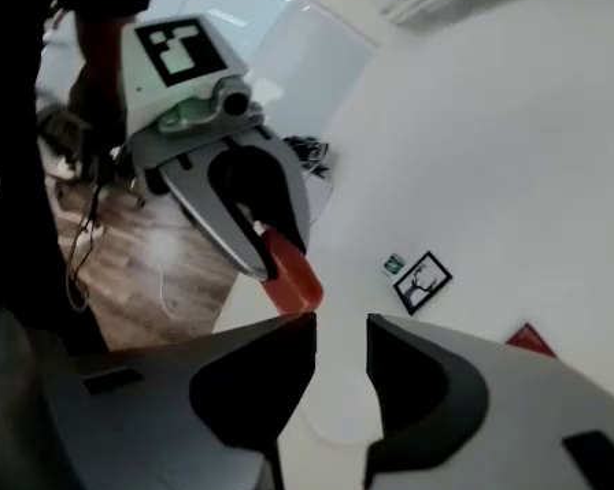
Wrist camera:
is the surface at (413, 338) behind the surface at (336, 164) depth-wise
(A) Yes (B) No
(B) No
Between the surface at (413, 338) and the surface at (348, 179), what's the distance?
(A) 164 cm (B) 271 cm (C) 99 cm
(A) 164 cm
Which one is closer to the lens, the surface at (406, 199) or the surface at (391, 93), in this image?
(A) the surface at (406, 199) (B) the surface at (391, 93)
(A) the surface at (406, 199)
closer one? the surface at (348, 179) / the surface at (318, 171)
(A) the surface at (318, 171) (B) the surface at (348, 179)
(B) the surface at (348, 179)
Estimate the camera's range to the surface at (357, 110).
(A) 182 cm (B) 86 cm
(A) 182 cm
